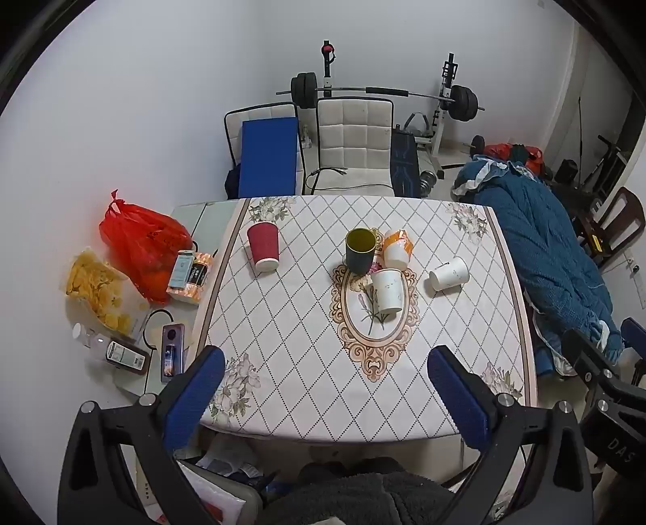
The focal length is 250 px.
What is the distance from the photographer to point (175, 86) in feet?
2.076

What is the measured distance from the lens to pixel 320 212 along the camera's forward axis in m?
0.761

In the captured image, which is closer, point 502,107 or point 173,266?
point 173,266

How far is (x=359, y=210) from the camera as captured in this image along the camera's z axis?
29.73 inches

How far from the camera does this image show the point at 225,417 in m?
0.466

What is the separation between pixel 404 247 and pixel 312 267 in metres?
0.244

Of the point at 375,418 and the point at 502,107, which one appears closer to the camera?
the point at 375,418

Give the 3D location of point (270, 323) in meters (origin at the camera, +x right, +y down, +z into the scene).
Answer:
(-0.131, 0.118, 0.585)

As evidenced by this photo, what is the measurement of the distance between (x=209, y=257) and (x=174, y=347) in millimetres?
269

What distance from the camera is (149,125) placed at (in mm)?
583

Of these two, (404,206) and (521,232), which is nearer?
(404,206)

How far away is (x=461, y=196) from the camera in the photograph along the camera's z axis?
1.686 metres

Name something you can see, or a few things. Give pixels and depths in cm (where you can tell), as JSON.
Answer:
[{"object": "red cup", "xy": [263, 246], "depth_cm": 62.0}, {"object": "white cup", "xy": [386, 290], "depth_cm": 54.4}, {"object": "phone", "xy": [173, 358], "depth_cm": 53.0}, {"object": "blue blanket", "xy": [545, 250]}, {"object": "red bag", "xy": [139, 242], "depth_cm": 53.7}, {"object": "orange-and-white cup", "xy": [398, 247], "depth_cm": 59.2}]

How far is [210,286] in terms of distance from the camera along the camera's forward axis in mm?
645

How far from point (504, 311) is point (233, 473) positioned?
1.230 m

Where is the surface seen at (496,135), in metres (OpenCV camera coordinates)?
(1.892, -1.531, 1.906)

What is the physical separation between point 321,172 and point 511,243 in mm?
1219

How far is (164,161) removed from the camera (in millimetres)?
731
